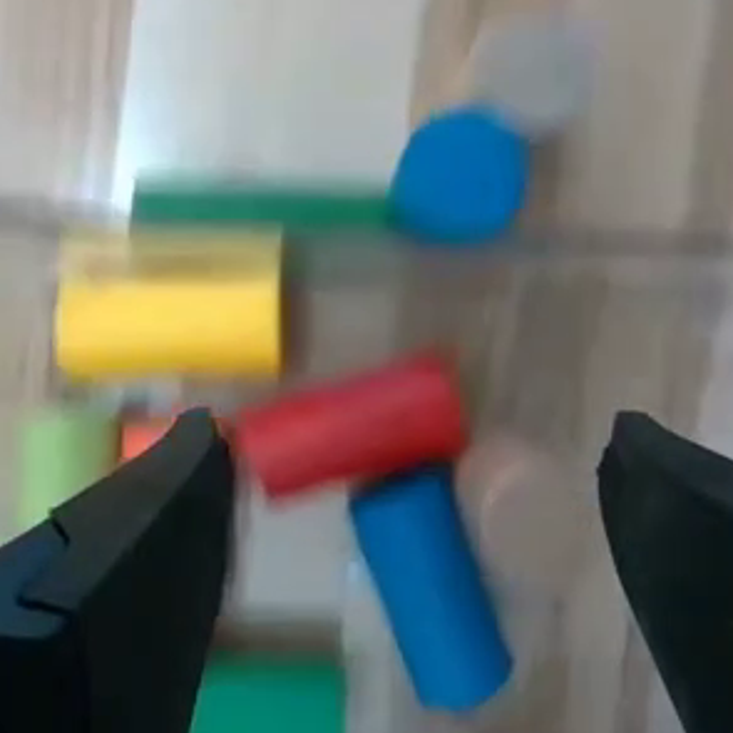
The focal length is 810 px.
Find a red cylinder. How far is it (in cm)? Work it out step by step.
Location: (349, 426)
Endpoints: (334, 380), (361, 483)
Size in the image = √((361 - 334)² + (483 - 380)²) = 106 px
Real size ≈ 3.0 cm
Distance from the camera = focal length × real size / size in the image = 810 × 3.0 / 106 = 22.9 cm
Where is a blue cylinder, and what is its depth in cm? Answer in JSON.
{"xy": [428, 590], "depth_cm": 21.9}
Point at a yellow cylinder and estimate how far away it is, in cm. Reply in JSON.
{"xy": [167, 321], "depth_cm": 21.6}
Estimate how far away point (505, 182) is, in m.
0.188
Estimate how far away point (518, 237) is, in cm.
24.9
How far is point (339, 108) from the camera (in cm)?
24.6
